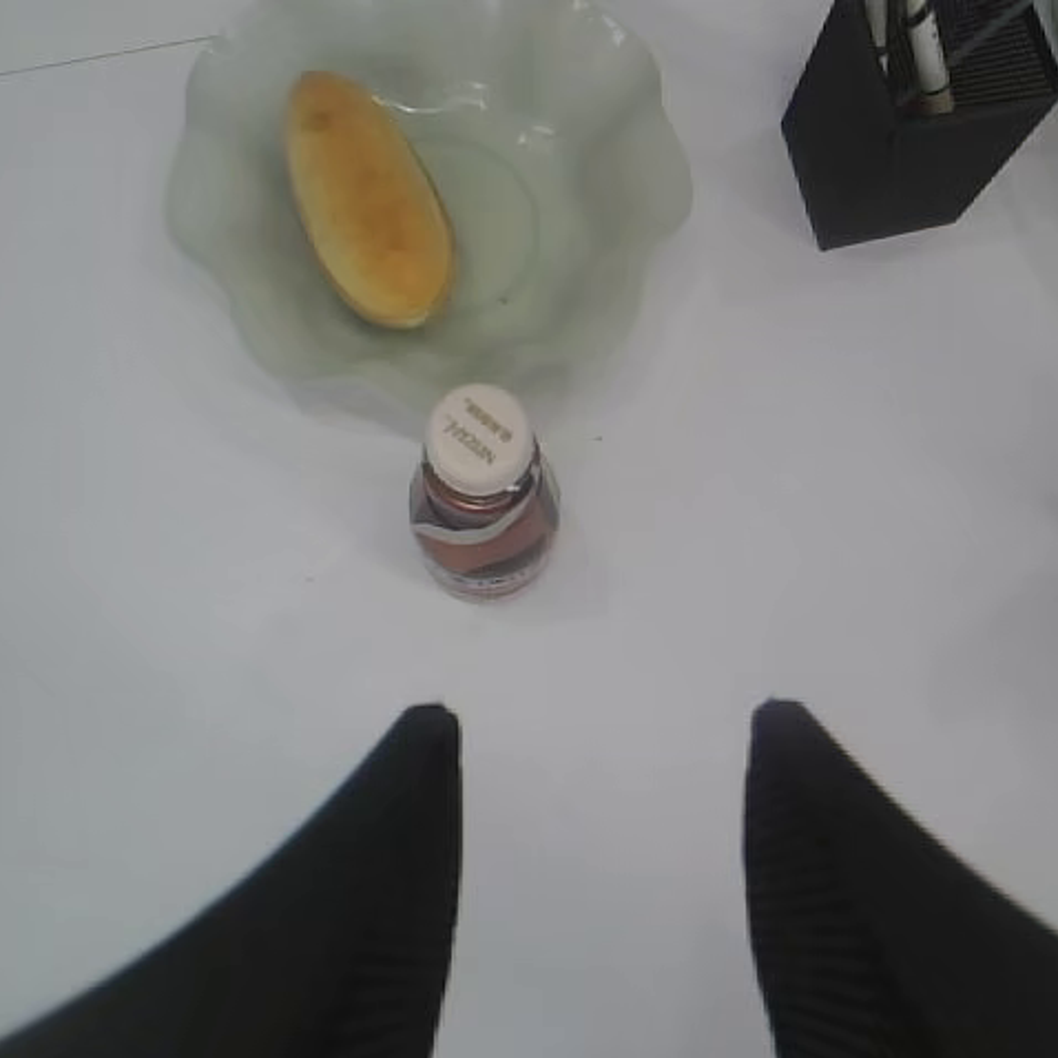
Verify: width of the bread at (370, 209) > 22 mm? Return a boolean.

true

